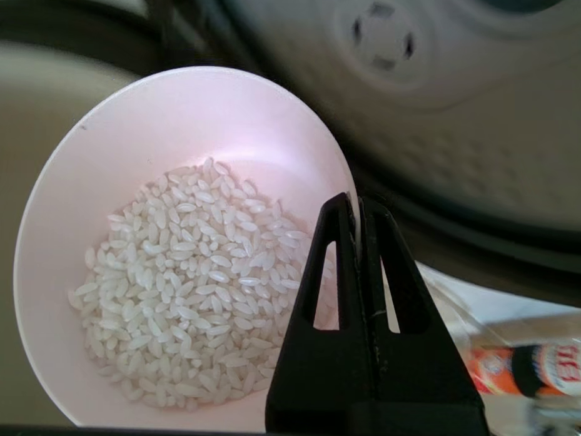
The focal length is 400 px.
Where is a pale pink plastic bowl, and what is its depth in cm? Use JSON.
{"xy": [196, 113], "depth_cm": 16.4}
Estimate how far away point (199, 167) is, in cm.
17.9
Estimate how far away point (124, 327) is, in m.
0.166
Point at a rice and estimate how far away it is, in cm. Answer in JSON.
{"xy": [182, 301], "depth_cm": 17.0}
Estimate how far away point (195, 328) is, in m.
0.167
